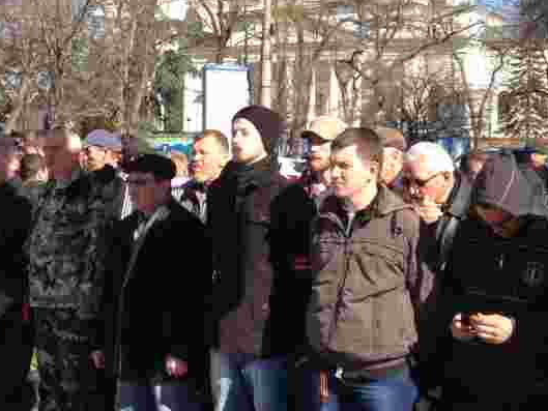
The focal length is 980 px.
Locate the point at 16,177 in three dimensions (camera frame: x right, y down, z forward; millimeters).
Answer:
(-1698, -182, 6375)

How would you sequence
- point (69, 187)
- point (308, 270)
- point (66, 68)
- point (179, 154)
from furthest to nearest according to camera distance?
point (66, 68) → point (179, 154) → point (69, 187) → point (308, 270)

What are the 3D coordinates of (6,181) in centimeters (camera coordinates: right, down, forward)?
(-171, -15, 620)

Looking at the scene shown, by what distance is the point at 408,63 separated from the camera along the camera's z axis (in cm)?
4961

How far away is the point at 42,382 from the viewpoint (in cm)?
577

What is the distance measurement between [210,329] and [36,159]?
310 cm

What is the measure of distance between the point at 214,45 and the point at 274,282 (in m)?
39.0

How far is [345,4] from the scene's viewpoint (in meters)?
43.9

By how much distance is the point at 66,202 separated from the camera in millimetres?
5524

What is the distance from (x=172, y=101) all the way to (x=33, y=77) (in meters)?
25.8

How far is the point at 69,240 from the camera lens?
5490mm

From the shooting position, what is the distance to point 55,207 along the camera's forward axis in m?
5.55

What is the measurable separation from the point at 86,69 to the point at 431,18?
58.9 feet

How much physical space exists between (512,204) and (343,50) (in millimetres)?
43976

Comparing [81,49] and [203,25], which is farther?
[203,25]

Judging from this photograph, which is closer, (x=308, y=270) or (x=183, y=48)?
(x=308, y=270)

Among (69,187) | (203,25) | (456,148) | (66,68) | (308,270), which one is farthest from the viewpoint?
(456,148)

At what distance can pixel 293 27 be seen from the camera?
44628mm

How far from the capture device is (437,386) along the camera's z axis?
13.8 ft

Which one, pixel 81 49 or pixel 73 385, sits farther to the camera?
pixel 81 49

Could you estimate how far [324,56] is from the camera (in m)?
49.0

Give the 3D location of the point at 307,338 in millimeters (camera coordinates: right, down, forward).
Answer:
(144, 588, 4448)

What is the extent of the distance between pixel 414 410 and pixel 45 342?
93.4 inches
